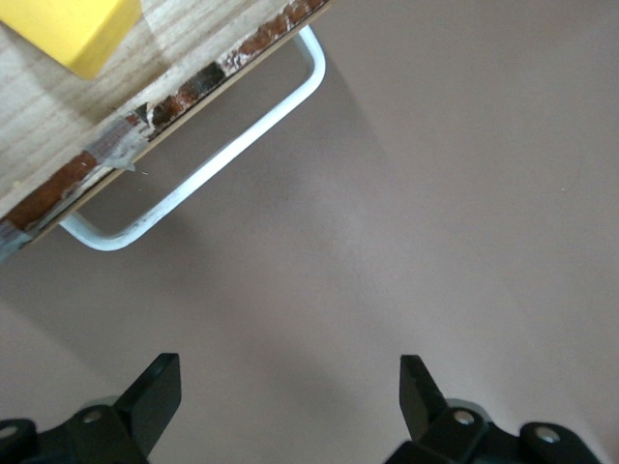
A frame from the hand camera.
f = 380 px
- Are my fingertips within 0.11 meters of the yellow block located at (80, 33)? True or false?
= False
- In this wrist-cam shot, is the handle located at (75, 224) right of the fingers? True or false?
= False
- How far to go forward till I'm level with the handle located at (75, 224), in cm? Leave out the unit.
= 3.8
